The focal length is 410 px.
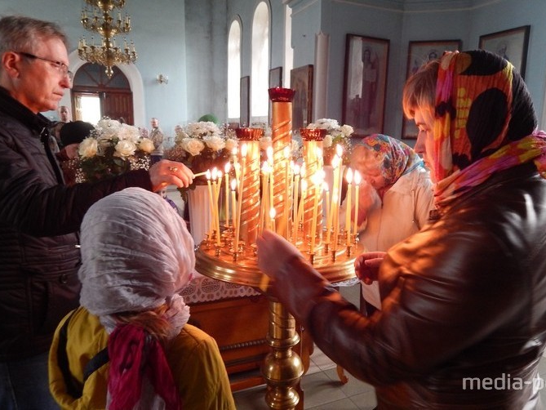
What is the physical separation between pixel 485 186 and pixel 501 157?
0.24ft

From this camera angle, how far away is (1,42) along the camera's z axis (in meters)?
1.37

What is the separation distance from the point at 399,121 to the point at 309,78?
6.08 feet

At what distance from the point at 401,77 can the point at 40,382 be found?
714 centimetres

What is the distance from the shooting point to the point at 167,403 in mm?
1071

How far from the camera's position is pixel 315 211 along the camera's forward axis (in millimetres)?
1327

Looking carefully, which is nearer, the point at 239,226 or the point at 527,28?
the point at 239,226

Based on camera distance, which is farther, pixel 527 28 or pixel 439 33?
pixel 439 33

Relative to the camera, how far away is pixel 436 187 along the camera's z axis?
37.5 inches

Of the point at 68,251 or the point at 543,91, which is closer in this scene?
the point at 68,251

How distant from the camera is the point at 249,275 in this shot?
1.13 meters

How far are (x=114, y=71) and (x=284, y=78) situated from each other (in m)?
6.64

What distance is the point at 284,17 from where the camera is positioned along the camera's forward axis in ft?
29.7

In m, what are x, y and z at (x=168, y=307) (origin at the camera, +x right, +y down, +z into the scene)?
(-0.30, 0.30, 1.20)

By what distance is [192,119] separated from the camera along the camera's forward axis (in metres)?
13.8

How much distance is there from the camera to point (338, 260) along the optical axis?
126 centimetres

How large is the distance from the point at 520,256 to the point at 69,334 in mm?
1225

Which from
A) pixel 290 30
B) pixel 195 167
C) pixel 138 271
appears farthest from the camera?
pixel 290 30

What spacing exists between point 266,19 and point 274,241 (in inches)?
431

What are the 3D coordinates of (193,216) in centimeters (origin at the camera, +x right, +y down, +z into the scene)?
(-45, 7, 229)

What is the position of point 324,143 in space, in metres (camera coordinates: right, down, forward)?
(0.39, -0.46, 3.02)

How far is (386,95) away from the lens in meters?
7.13

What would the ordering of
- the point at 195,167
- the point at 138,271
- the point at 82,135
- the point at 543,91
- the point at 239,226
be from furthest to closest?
the point at 543,91, the point at 82,135, the point at 195,167, the point at 239,226, the point at 138,271
